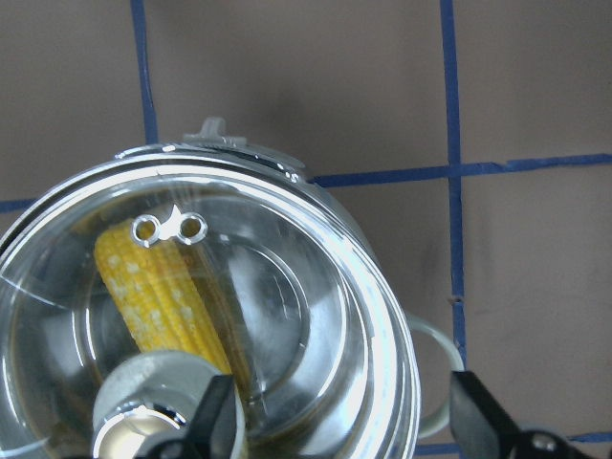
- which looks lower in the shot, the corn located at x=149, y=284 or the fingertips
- The fingertips.
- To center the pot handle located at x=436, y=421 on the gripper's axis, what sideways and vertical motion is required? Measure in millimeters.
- 61 mm to the right / 62 mm down.
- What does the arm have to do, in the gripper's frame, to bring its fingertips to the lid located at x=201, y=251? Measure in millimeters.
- 87 mm to the left / 26 mm up / 154 mm forward.
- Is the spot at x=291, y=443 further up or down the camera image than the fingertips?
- Down.
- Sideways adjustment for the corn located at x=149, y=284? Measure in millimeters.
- 109 mm to the left.
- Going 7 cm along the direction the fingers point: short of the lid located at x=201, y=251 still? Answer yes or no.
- Yes.
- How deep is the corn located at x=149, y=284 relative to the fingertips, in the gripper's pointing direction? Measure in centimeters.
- 11.3 cm.
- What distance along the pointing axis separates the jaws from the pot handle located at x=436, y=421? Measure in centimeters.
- 8.8 cm.
